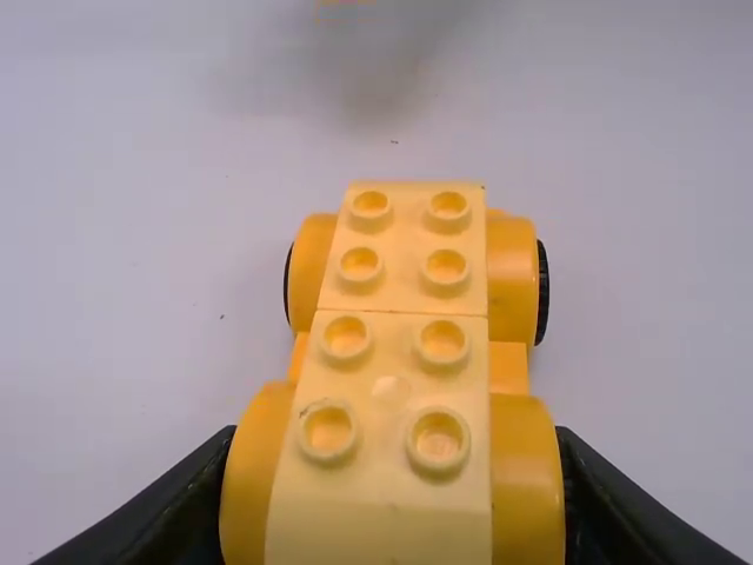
Q1. sideways + vertical offset from gripper axis to the car at pixel (394, 390)
A1. right: 0.001 meters, then up: 0.025 meters

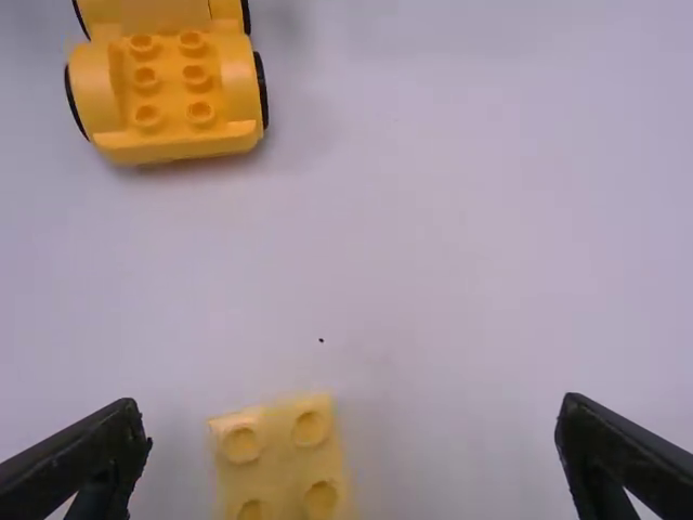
Q2. sideways + vertical offset from gripper axis to the loose yellow block
A2. left: 0.016 meters, then down: 0.016 meters

